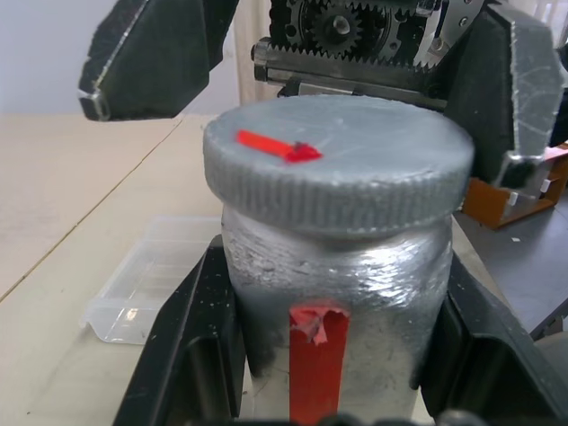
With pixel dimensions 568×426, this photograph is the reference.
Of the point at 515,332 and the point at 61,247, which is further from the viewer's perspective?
the point at 61,247

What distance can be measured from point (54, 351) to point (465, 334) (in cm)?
25.4

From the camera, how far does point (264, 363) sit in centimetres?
7.0

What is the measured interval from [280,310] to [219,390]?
1.9cm

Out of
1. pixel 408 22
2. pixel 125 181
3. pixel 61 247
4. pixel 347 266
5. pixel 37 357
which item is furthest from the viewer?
pixel 125 181

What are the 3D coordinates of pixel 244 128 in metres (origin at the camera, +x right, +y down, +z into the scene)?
(-0.007, -0.015, 0.063)

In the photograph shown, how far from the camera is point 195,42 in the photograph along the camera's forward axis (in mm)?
90

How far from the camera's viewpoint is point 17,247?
324 millimetres

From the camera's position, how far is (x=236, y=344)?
6.6cm

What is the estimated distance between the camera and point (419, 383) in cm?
7.2

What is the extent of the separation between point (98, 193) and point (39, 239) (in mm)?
91

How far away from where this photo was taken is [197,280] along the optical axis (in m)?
0.070

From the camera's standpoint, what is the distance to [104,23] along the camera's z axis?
0.061 meters

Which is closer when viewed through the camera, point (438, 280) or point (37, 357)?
point (438, 280)

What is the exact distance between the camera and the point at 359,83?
11.5 cm

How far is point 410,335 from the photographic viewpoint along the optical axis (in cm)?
6.2

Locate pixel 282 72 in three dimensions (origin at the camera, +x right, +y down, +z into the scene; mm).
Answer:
(0, -48, 120)

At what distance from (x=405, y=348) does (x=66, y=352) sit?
0.780 ft

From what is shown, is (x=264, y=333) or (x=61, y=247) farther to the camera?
(x=61, y=247)

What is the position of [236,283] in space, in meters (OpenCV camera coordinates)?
(-0.009, 0.013, 0.066)

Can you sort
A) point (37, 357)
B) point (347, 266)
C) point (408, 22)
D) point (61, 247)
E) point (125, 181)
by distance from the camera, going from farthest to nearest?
point (125, 181)
point (61, 247)
point (37, 357)
point (408, 22)
point (347, 266)

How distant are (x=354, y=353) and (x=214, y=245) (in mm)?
37

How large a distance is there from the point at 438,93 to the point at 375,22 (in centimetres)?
2.9
